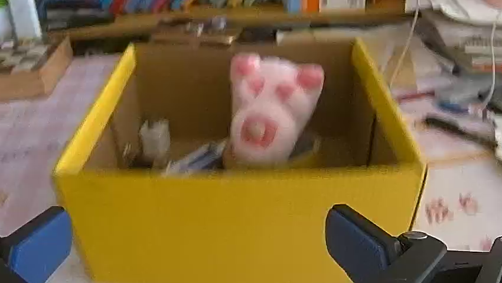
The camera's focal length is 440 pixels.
**Question:** Which vertical edge of the frame is not the closest one to the yellow box located at (144, 228), left or right?
**Answer:** Right

**Question:** If this image were displayed normally, would the wooden chessboard box located at (29, 68) show up on the right or left half?
**Answer:** Left

**Question:** If the wooden chessboard box located at (29, 68) were pushed directly toward the centre of the photo, which way would it move in the image, left or right?
**Answer:** Right

